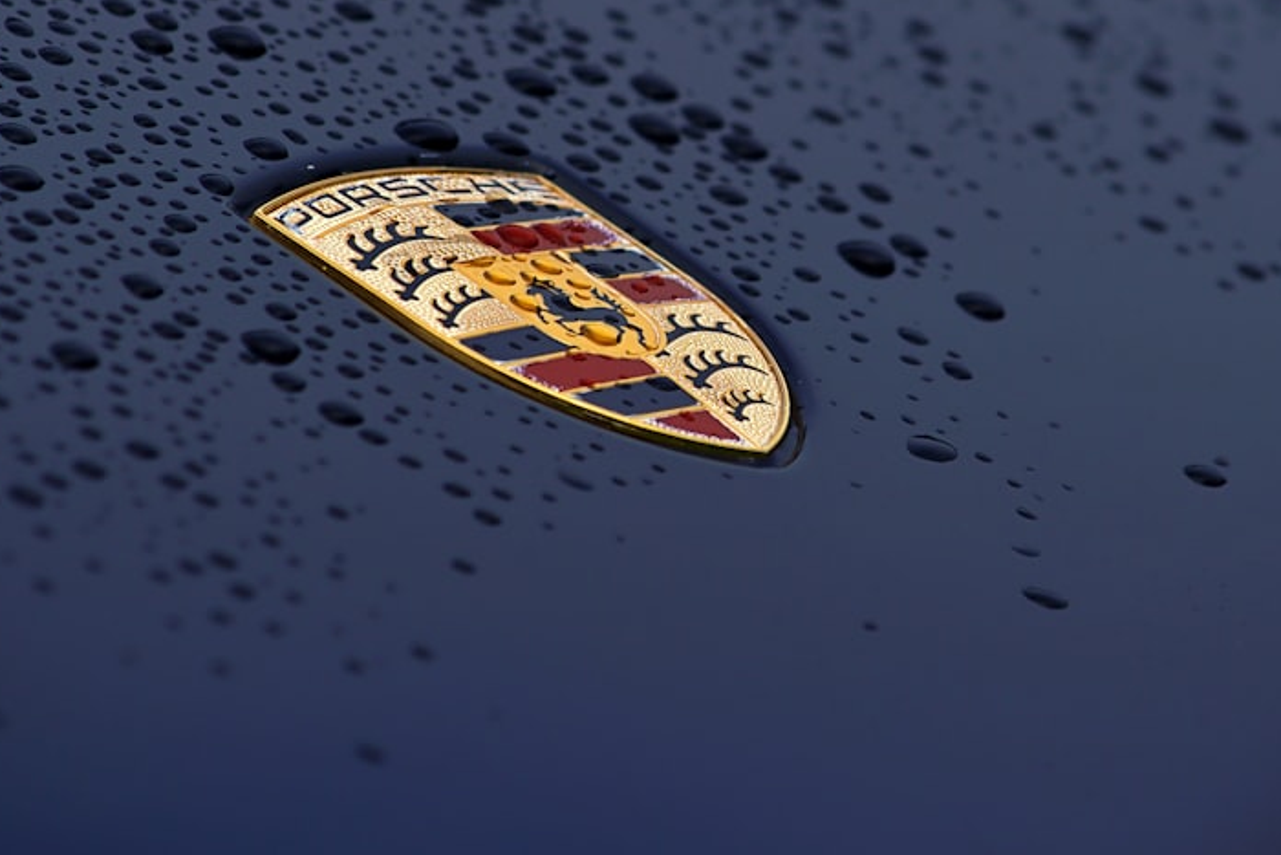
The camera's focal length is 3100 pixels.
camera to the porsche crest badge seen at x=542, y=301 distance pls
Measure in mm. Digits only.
332

